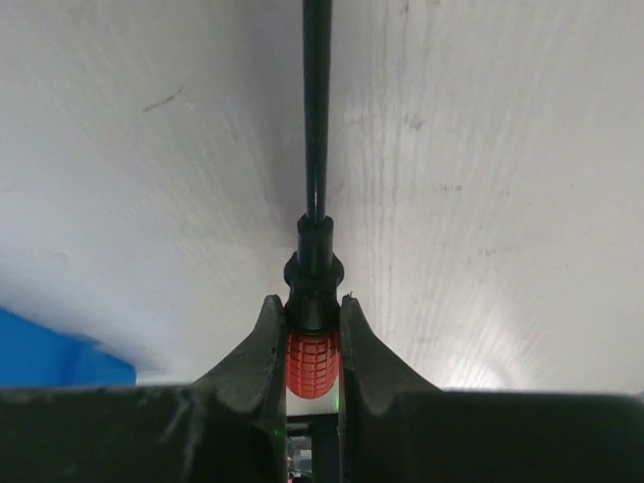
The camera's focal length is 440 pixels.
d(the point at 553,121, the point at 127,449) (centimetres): 12.7
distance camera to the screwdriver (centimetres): 13.0
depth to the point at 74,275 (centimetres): 18.0
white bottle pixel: Not visible.
